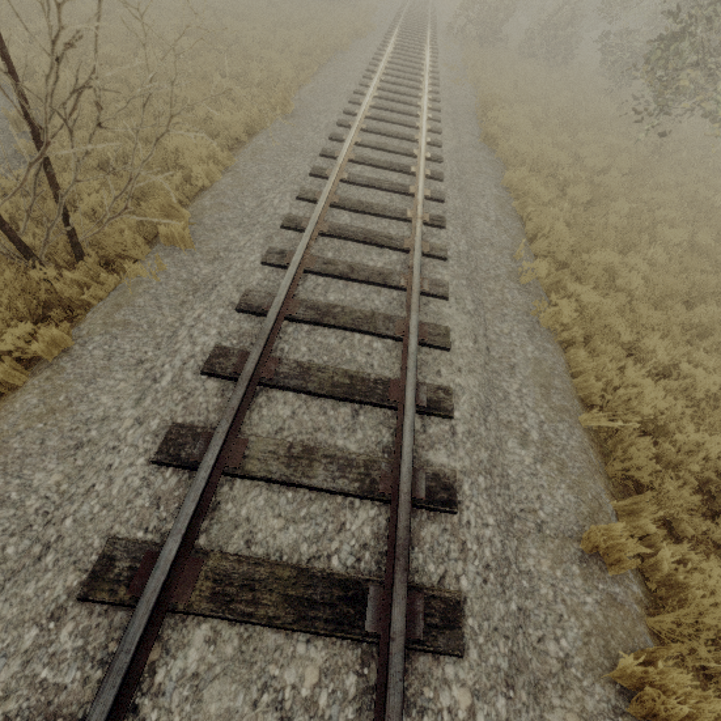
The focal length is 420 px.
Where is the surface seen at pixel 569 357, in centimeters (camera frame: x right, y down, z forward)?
(294, -4, 574)

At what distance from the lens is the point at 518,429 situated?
4.35 metres

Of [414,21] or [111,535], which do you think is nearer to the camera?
[111,535]

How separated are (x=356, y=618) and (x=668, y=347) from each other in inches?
232

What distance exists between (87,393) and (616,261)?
319 inches

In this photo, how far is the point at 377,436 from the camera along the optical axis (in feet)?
12.7

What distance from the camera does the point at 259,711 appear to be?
2.44 meters

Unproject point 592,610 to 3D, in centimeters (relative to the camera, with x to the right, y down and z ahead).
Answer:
(182, 196, 318)

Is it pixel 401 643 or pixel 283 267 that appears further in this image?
pixel 283 267

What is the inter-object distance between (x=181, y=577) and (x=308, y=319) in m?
2.82

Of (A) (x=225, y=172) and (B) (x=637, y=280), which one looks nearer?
(B) (x=637, y=280)

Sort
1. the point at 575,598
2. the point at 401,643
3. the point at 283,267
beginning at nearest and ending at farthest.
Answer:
1. the point at 401,643
2. the point at 575,598
3. the point at 283,267

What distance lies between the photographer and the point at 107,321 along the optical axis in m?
4.70

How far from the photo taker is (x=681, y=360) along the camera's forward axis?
19.8ft

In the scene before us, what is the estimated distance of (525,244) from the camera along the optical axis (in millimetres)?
7508

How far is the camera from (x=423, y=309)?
17.5ft

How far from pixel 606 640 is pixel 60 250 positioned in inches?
284

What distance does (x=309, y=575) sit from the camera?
293 centimetres

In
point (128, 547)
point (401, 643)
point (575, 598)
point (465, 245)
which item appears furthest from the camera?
point (465, 245)

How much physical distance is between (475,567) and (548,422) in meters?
2.00

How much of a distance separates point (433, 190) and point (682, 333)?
15.8ft

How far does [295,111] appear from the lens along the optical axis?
1051cm

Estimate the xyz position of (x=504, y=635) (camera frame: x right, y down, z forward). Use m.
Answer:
(1.02, 1.93, 2.88)
